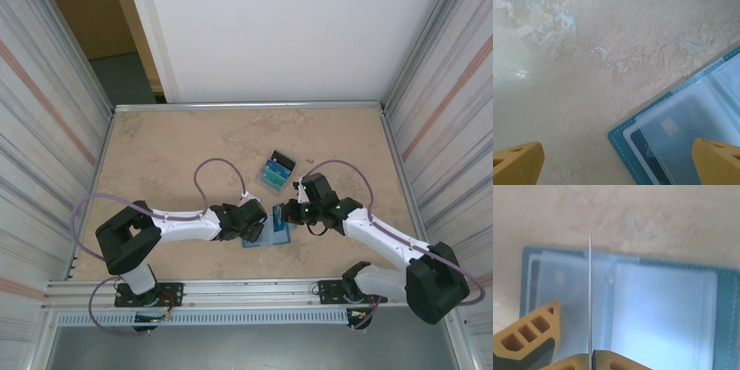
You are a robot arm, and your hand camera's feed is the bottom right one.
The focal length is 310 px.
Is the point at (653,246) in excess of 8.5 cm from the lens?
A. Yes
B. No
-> A. Yes
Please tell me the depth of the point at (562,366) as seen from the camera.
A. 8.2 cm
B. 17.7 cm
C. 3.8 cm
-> A. 8.2 cm
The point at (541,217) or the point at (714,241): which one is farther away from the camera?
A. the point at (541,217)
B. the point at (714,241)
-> A. the point at (541,217)
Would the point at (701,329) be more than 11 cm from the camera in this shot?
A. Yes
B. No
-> A. Yes
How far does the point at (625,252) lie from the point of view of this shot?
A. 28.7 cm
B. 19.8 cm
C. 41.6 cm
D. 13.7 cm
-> B. 19.8 cm
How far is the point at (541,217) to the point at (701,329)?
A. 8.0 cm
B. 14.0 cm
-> B. 14.0 cm
